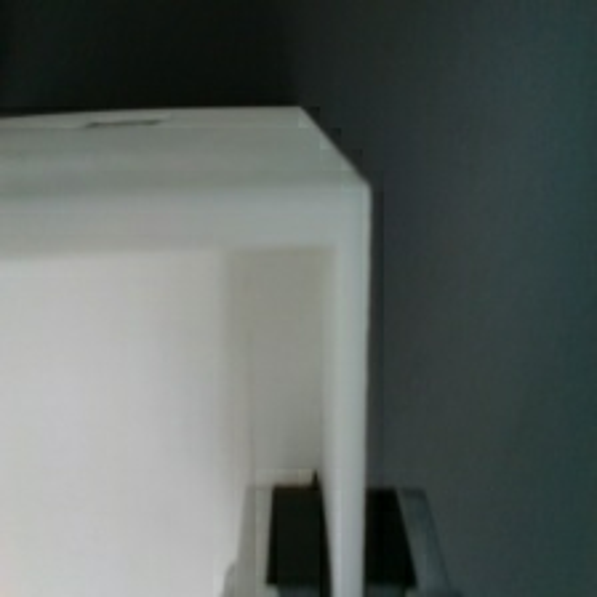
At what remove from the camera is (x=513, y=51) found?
0.173 metres

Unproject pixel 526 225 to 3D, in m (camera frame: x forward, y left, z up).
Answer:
(0.185, -0.098, 0.017)

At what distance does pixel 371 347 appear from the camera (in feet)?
0.613

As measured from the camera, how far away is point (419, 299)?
0.186 meters

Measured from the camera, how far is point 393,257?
181 millimetres

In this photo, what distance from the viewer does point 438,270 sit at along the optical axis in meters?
0.184

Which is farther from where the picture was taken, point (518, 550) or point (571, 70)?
point (518, 550)

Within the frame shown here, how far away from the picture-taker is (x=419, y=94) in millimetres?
172

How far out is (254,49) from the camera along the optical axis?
0.537 ft

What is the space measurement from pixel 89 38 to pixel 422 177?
13.4cm

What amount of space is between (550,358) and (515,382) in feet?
0.056

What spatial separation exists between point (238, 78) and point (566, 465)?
7.30 inches

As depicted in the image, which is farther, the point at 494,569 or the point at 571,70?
the point at 494,569

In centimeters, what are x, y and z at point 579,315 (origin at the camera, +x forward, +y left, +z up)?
(19.4, -12.7, -0.6)

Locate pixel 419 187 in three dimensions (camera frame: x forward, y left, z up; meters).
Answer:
(0.178, -0.049, 0.025)

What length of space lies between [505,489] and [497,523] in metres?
0.011

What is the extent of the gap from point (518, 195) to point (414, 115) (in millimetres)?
51

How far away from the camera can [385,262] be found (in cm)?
18.1

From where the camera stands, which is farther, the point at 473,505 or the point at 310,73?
the point at 473,505

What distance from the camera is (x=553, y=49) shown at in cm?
17.4

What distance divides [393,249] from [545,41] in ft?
0.254
